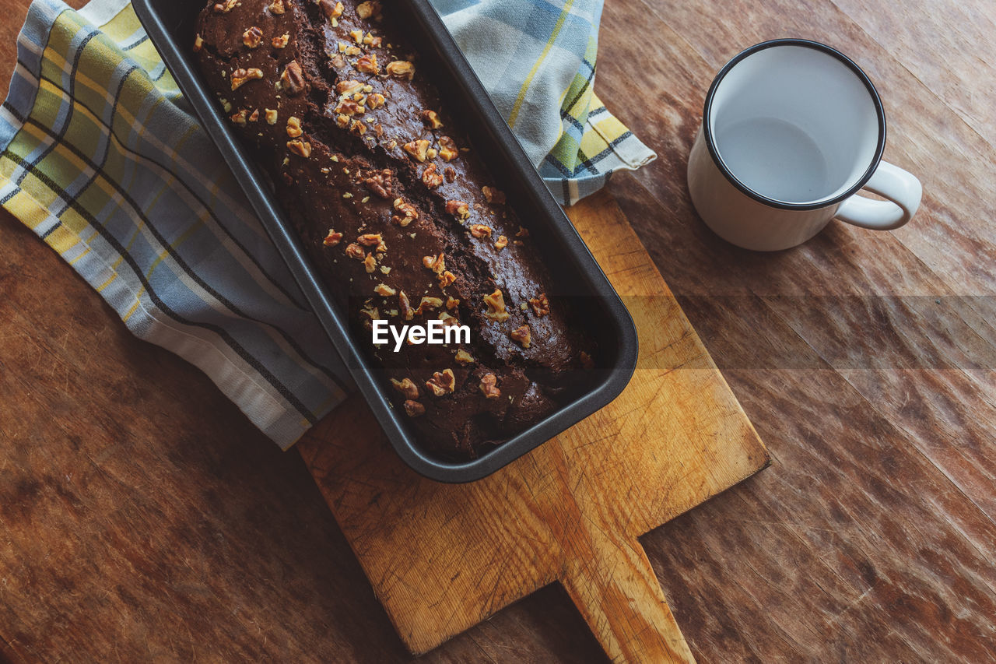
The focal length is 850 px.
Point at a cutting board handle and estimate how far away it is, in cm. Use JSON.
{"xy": [625, 604], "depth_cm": 39.8}
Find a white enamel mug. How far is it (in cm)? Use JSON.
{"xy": [794, 149], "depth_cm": 41.8}
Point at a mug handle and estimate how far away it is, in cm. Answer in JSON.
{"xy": [885, 209], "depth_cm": 38.9}
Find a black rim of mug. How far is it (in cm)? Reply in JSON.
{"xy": [774, 201], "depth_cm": 37.6}
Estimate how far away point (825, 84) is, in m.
0.399
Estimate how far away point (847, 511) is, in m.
0.425
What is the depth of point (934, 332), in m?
0.434
